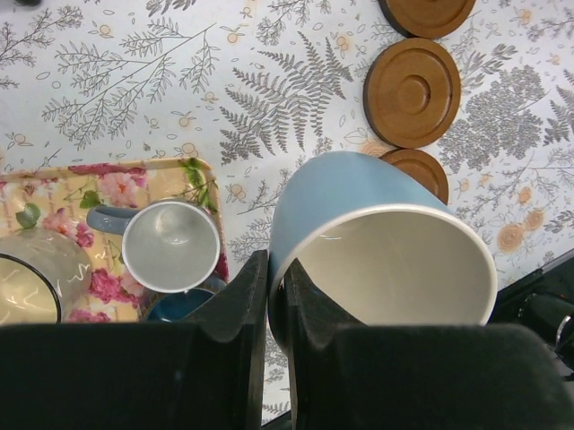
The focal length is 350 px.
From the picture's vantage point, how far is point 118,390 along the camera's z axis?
0.030 m

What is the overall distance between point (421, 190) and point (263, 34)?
26.0 cm

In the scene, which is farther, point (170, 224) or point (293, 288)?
point (170, 224)

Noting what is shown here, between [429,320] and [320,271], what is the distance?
60 mm

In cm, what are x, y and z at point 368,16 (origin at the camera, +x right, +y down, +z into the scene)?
(8.7, -19.9, 34.3)

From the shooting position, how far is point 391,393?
0.098 feet

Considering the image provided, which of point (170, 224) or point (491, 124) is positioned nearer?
point (170, 224)

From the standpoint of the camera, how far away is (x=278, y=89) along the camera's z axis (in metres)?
0.338

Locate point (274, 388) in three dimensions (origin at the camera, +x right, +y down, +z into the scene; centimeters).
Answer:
(-0.6, 19.9, 40.9)

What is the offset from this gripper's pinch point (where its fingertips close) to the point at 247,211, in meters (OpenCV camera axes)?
(-0.032, -0.024, 0.207)

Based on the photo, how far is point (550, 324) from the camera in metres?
0.422

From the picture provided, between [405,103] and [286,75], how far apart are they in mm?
130

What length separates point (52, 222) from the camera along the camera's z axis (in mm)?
312

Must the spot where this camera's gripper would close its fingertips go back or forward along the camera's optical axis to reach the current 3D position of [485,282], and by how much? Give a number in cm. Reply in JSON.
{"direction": "back", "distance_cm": 2.3}

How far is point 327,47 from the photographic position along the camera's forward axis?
34.1cm

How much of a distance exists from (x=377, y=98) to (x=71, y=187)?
302 millimetres

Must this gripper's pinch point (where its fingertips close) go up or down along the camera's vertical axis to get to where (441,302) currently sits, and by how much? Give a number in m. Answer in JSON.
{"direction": "down", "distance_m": 0.018}

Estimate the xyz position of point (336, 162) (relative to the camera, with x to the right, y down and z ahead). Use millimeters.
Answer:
(26, -25, 161)

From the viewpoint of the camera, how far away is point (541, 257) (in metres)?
0.466

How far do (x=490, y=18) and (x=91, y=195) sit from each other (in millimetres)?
445

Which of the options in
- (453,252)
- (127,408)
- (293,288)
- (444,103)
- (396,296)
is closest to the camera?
(127,408)

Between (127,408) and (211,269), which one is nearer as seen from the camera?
(127,408)

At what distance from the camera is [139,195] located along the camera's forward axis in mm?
324

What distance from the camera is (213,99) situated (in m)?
0.326

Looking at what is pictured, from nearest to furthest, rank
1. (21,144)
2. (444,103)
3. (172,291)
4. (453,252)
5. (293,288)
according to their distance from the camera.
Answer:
1. (293,288)
2. (453,252)
3. (172,291)
4. (21,144)
5. (444,103)

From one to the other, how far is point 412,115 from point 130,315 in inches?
13.84

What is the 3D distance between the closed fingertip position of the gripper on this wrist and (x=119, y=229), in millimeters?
162
